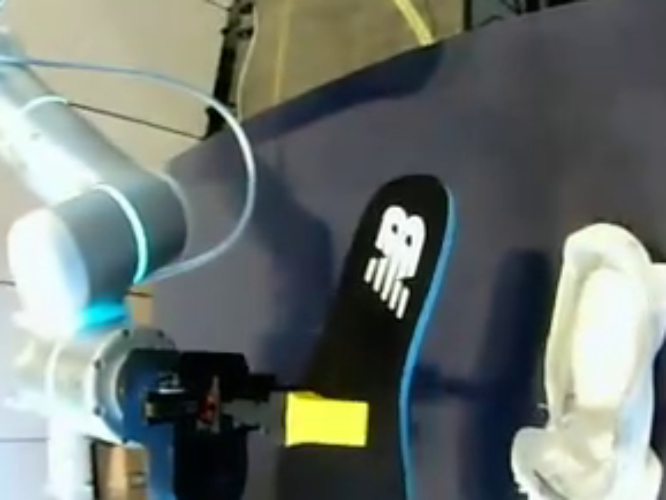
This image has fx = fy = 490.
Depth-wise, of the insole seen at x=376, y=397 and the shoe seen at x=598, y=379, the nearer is the insole.
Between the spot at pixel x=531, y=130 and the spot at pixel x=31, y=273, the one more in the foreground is the spot at pixel x=31, y=273.
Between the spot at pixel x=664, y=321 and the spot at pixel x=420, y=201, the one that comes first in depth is the spot at pixel x=420, y=201.
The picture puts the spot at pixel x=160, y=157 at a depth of 2232 millimetres.
